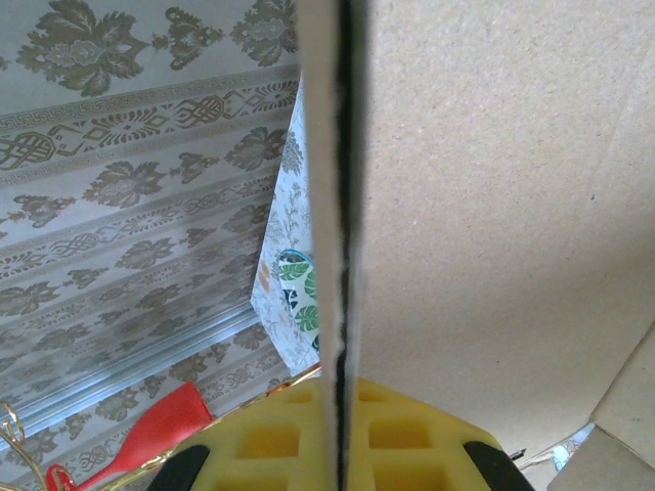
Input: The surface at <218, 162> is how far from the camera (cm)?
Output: 41.7
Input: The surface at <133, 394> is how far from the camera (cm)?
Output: 74.2
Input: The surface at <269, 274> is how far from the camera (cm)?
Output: 62.8
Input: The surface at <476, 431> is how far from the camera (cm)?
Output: 6.6
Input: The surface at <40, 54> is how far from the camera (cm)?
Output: 24.0
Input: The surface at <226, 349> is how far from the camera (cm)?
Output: 82.2
